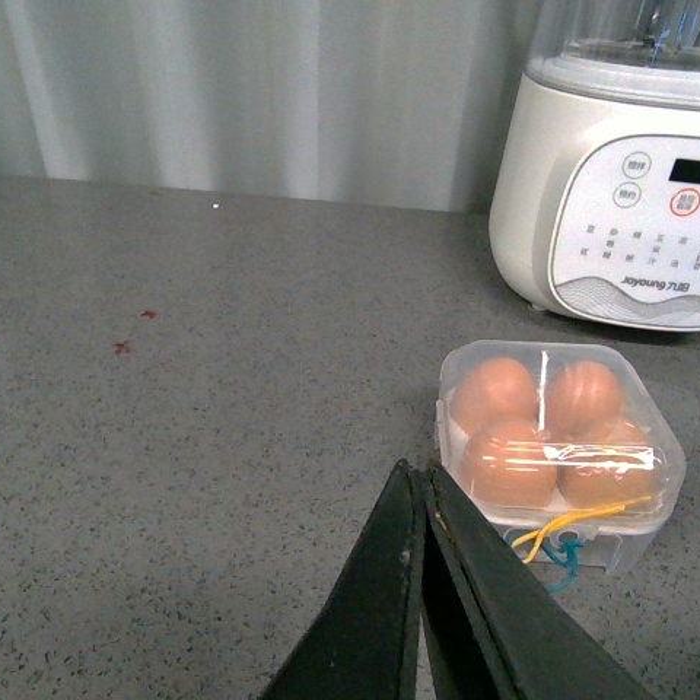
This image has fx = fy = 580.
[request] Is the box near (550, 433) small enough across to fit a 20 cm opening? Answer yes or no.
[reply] yes
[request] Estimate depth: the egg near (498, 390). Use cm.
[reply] 27.6 cm
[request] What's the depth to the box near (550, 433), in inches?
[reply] 9.8 in
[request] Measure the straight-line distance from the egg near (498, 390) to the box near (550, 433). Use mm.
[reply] 36 mm
